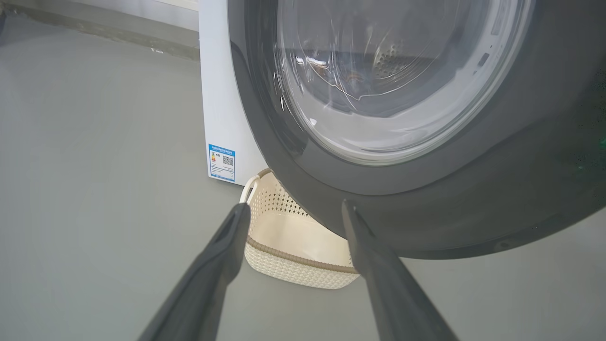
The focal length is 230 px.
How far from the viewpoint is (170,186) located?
0.590 metres

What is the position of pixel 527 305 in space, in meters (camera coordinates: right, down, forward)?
(0.576, 0.363, 0.557)

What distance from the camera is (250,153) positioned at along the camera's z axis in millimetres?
557

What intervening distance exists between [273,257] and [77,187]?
0.500 metres

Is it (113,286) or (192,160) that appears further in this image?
(192,160)

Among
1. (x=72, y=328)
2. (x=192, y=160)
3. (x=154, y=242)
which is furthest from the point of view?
(x=192, y=160)

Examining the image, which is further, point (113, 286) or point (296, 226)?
point (296, 226)

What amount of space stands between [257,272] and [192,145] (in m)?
0.447

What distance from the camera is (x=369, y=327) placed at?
447mm

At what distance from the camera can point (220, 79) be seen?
448mm

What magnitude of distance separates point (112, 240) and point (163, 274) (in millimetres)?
134

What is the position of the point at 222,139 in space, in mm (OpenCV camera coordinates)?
(-186, -58, 540)

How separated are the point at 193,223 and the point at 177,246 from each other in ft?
0.202

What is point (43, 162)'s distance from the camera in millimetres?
533

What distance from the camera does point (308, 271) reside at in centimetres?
42.3

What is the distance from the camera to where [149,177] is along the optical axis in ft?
1.945

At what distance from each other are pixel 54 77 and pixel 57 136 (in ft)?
1.129

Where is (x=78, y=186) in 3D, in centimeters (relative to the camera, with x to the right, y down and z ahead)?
(-52.2, 5.3, 52.1)

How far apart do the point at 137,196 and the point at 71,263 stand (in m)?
0.178

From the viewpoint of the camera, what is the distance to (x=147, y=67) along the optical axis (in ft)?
3.084

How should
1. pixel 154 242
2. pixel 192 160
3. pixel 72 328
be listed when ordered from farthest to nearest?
pixel 192 160 > pixel 154 242 > pixel 72 328

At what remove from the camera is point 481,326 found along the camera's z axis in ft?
1.615

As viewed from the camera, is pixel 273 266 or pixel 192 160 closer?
pixel 273 266
